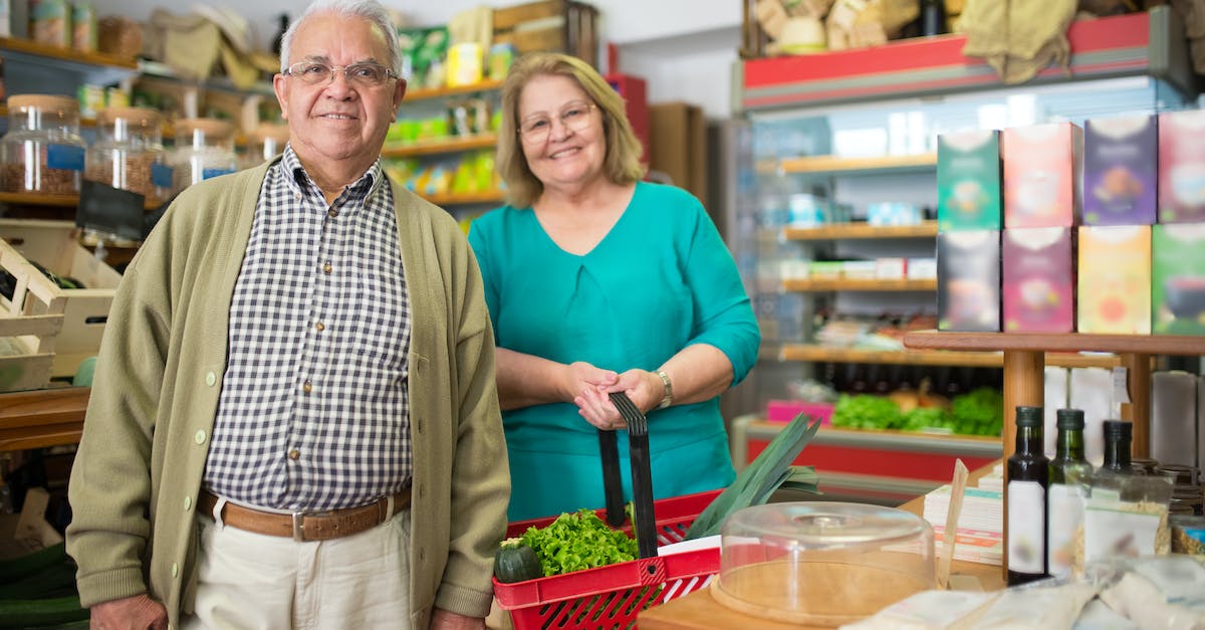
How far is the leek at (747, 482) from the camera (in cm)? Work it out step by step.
Opposite edges: (809, 415), (684, 540)
True size ≈ 31.9 cm
Apparent size = √((809 − 684)² + (540 − 415)²) = 177 px
Focal length ≈ 1060 px
Distance = focal length × true size ÷ apparent size = 1060 × 31.9 ÷ 177 = 191.0 cm
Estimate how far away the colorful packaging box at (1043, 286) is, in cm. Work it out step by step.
Opposite edges: (1038, 227), (1038, 332)
True size ≈ 16.7 cm
Apparent size = 332 − 227 = 105 px
Distance = focal length × true size ÷ apparent size = 1060 × 16.7 ÷ 105 = 168.6 cm
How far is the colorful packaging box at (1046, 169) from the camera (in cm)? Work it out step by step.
Opposite edges: (1041, 124), (1041, 227)
True size ≈ 16.8 cm
Apparent size = 227 − 124 = 103 px
Distance = focal length × true size ÷ apparent size = 1060 × 16.8 ÷ 103 = 172.9 cm
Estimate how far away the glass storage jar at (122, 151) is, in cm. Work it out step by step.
Opposite edges: (147, 108), (147, 206)
True size ≈ 28.5 cm
Apparent size = 206 − 108 = 98 px
Distance = focal length × true size ÷ apparent size = 1060 × 28.5 ÷ 98 = 308.3 cm
